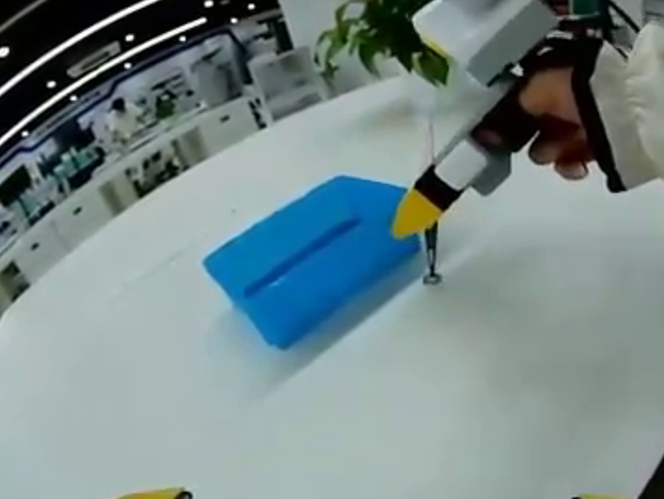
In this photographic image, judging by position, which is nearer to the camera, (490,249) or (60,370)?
(490,249)

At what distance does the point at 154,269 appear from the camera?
0.524 metres

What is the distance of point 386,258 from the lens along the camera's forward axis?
320mm

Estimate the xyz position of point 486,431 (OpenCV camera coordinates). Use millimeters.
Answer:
(80, 95, 178)

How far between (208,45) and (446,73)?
556.9 cm

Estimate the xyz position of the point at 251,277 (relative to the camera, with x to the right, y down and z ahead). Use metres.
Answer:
(-0.078, 0.025, 0.370)

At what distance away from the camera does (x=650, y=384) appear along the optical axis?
0.508 ft

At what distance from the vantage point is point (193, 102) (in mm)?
4977

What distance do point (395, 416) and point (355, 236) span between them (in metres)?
0.138

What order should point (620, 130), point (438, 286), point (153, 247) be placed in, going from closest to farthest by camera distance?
point (620, 130), point (438, 286), point (153, 247)

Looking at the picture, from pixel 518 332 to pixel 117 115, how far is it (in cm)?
579.5

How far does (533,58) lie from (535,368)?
0.181 m

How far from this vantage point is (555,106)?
17.9 centimetres

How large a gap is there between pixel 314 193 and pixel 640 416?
33.7cm

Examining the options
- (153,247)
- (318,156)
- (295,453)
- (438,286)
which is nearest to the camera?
(295,453)

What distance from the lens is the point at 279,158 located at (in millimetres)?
763

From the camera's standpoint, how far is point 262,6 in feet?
15.947

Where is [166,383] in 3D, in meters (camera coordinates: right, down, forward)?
(-0.148, 0.109, 0.306)

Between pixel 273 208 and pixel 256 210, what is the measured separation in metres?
0.031

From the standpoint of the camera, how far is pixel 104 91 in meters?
4.550

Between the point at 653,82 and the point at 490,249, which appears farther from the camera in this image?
the point at 490,249

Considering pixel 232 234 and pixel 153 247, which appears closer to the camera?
pixel 232 234

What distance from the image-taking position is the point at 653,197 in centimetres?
28.9
